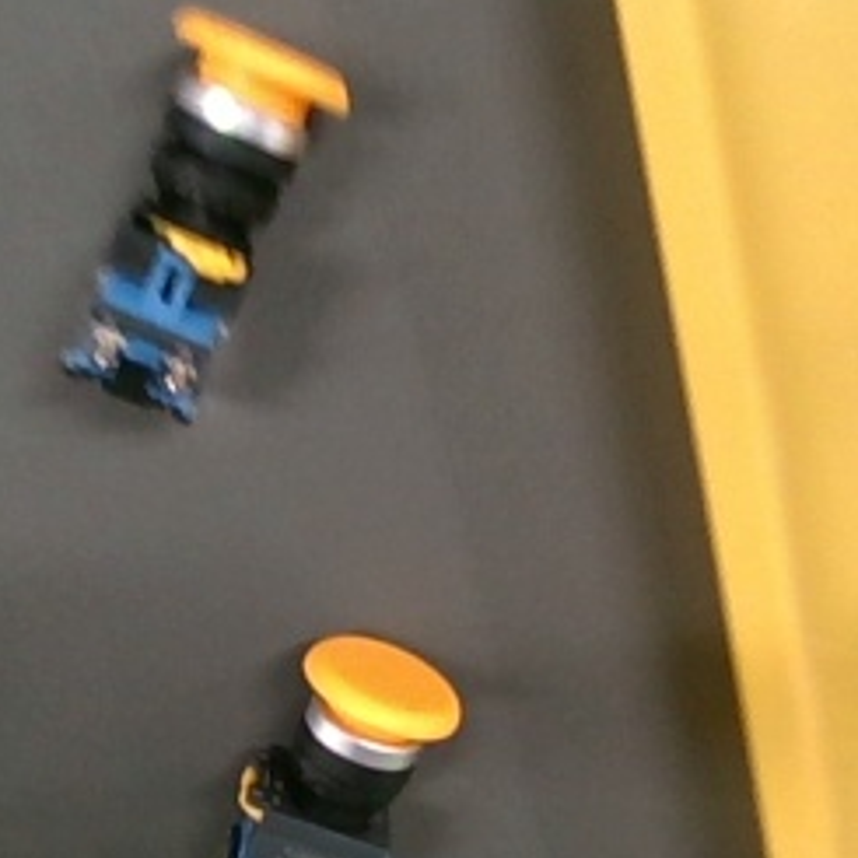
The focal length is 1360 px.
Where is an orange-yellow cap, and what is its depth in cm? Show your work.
Pixel: (376, 691)
Edge pixels: (307, 655), (457, 730)
Apparent span = √((457 − 307)² + (730 − 655)²) = 168 px
Real span ≈ 3.9 cm
Depth = focal length × real span / apparent span = 1360 × 3.9 / 168 = 31.6 cm
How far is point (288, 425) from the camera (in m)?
0.323
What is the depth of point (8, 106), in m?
0.301
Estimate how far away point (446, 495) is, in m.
0.329
